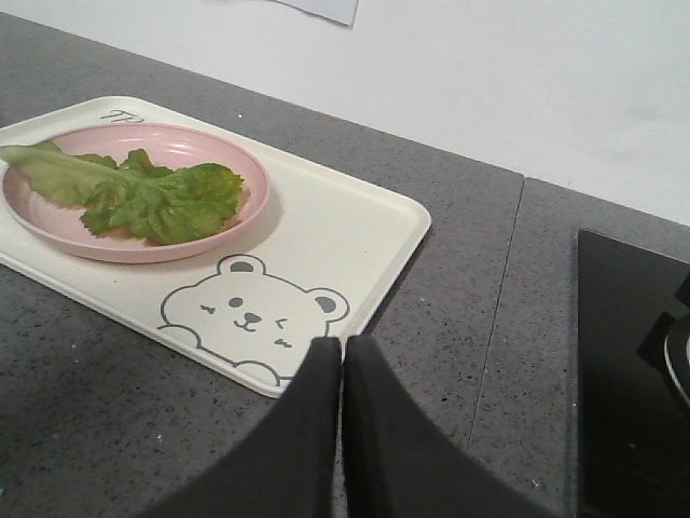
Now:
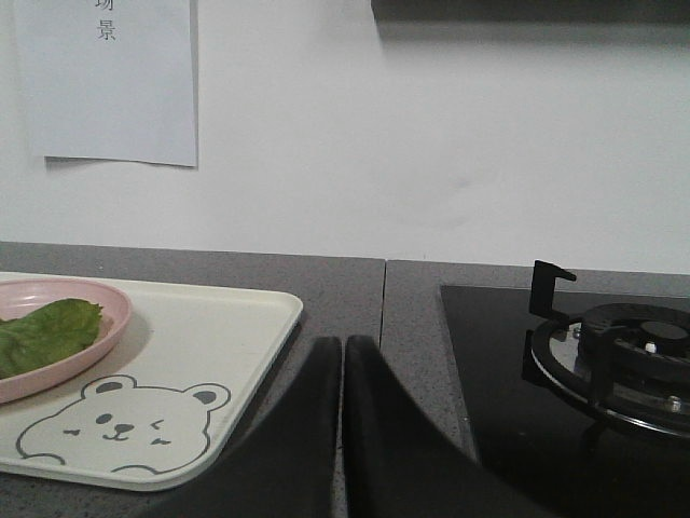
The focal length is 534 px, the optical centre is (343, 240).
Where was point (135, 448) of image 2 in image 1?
[260, 343]
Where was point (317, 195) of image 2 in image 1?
[472, 89]
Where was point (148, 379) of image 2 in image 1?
[276, 268]
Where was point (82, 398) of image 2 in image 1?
[218, 273]
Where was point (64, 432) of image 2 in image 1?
[201, 307]
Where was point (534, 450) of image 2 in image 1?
[639, 467]
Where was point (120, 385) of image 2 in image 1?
[251, 268]
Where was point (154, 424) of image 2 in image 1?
[279, 322]
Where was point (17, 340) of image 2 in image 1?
[166, 198]
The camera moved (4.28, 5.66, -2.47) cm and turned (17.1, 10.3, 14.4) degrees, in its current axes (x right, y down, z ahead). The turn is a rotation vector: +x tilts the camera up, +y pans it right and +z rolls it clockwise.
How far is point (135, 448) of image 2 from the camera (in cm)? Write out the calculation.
Same point in image 1: (260, 343)
Lens distortion: small
With the camera's turn undone = (260, 343) rotated by (-17.1, -10.3, -14.4) degrees = (197, 567)
Shift in y = 567 - 448 = 119 px
Pixels from centre = 567 - 240 = 327 px
Depth = (focal length * move down - pixels from centre * move ahead) / shift = (534 * 5.66 - 327 * (-2.47)) / 119 = (3022.44 - (-807.69)) / 119 = 3830.13 / 119 = 32.2 cm
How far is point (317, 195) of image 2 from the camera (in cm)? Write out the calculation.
Same point in image 1: (472, 89)
Lens distortion: small
With the camera's turn undone = (472, 89) rotated by (-17.1, -10.3, -14.4) degrees = (351, 239)
Shift in y = 239 - 195 = 44 px
Pixels from centre = 239 - 240 = -1 px
Depth = (focal length * move down - pixels from centre * move ahead) / shift = (534 * 5.66 - (-1) * (-2.47)) / 44 = (3022.44 - 2.47) / 44 = 3019.97 / 44 = 68.6 cm
